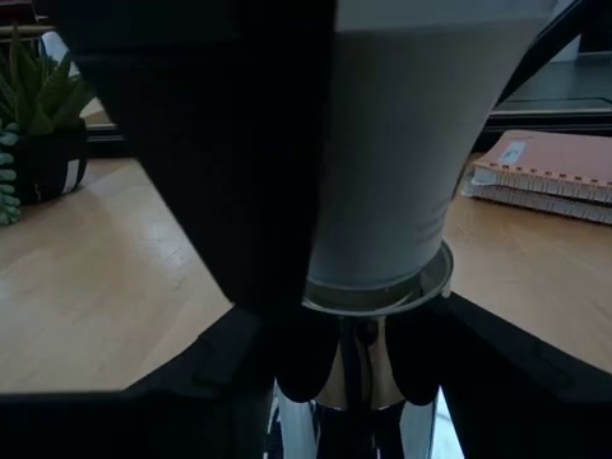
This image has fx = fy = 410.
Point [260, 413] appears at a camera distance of 0.078 meters.
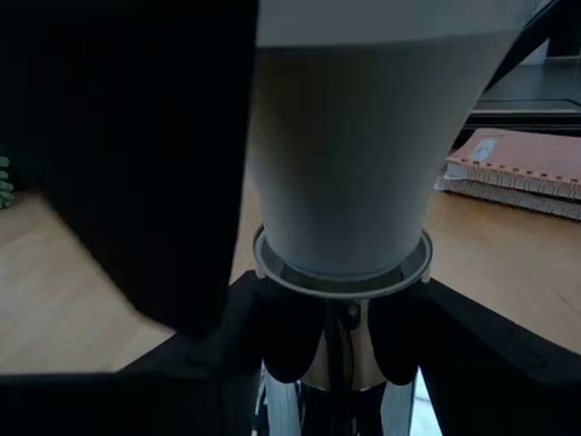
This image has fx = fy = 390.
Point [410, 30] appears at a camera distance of 0.043 meters.
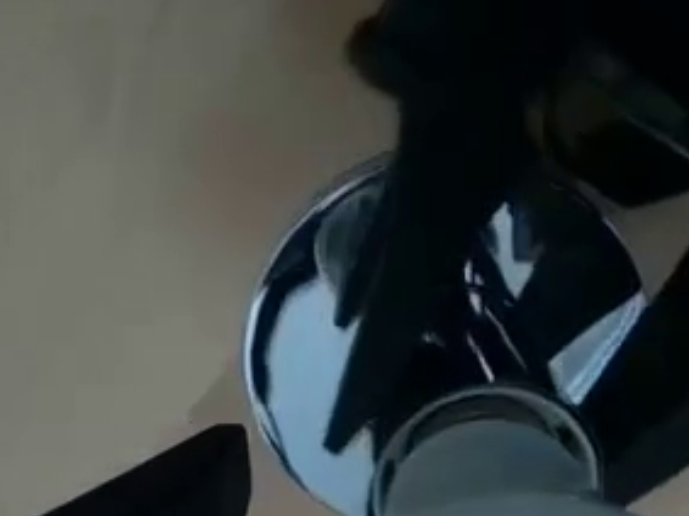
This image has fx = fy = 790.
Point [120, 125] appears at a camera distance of 0.185 meters.
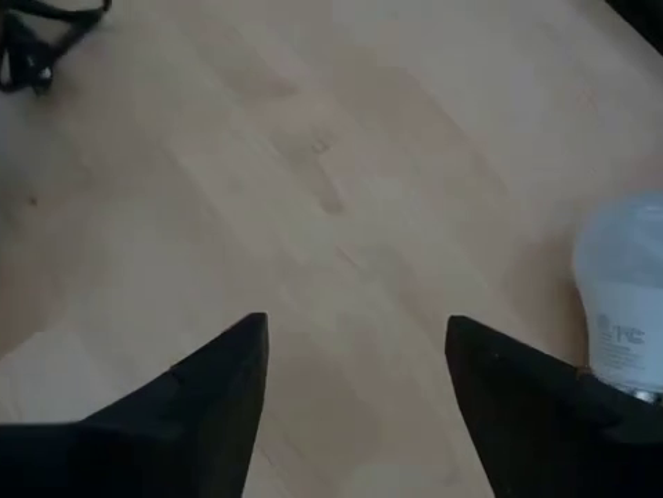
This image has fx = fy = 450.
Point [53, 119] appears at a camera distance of 0.224 meters.
